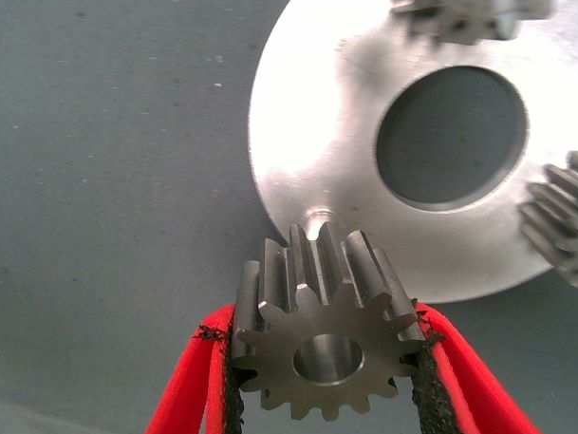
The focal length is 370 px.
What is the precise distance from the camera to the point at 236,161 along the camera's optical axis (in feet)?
0.454

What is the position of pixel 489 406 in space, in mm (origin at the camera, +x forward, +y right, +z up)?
(63, 35, -33)

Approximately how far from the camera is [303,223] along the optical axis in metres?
0.139

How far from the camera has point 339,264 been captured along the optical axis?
7.6cm

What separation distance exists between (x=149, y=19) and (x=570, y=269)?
0.507 feet

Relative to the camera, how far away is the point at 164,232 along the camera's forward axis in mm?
155

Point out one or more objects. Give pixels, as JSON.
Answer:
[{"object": "small silvery smaller gear", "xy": [318, 344]}]

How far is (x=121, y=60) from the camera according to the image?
124 millimetres

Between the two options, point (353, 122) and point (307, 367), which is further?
point (353, 122)

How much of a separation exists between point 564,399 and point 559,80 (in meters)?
0.169

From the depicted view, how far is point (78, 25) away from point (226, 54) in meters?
0.050

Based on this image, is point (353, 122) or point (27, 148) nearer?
point (353, 122)

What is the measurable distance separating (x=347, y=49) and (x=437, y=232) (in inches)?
2.91

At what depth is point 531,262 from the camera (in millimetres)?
141

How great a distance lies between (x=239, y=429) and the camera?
0.243 ft

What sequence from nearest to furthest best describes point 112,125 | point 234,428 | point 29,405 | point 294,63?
1. point 234,428
2. point 294,63
3. point 112,125
4. point 29,405

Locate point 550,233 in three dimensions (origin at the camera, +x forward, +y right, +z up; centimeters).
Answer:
(11.3, 8.3, -0.5)

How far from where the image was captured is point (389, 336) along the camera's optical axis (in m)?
0.077
